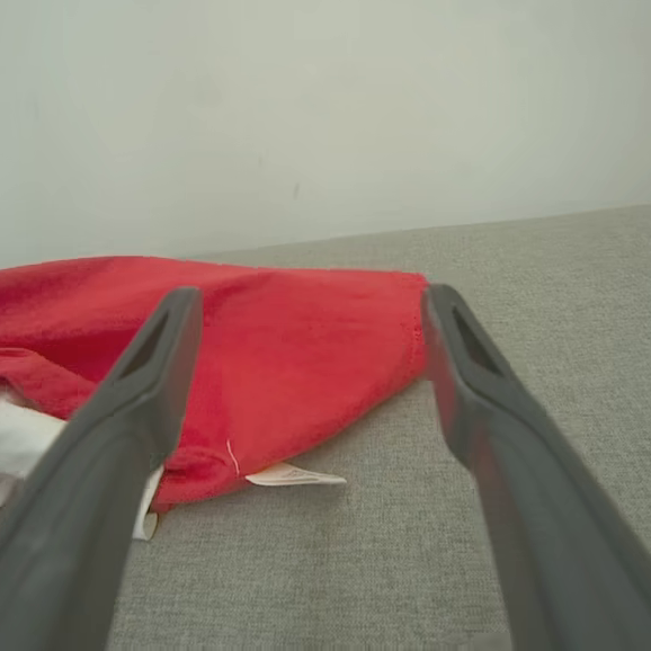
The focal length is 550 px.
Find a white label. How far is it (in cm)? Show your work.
Position in the image: (282, 474)
Opposite edges: (250, 474), (331, 474)
Span in pixels = 331 − 250 = 81 px
True span ≈ 3.4 cm
Distance = focal length × true span / span in pixels = 550 × 3.4 / 81 = 23.1 cm
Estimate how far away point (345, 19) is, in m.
0.53
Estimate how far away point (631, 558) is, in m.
0.06
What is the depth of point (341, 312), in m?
0.27
